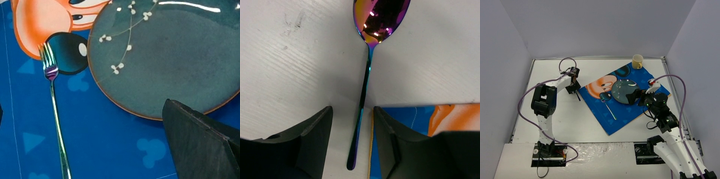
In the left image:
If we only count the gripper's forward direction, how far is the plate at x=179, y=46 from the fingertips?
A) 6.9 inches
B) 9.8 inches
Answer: A
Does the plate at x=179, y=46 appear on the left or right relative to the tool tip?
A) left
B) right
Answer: B
